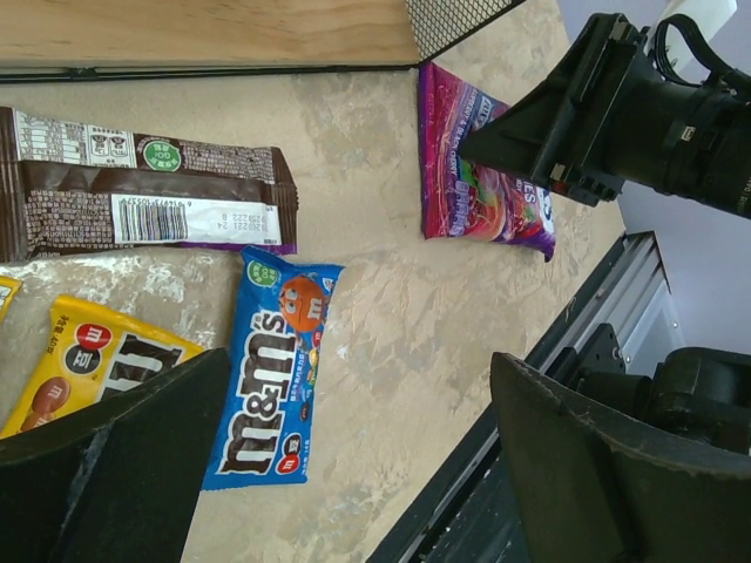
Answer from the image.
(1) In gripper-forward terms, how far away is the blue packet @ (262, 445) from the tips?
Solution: 1.2 centimetres
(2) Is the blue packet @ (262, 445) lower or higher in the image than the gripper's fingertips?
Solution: lower
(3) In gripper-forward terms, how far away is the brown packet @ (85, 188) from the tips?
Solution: 8.0 centimetres
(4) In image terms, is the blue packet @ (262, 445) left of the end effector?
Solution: yes
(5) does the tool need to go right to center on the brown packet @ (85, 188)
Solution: no
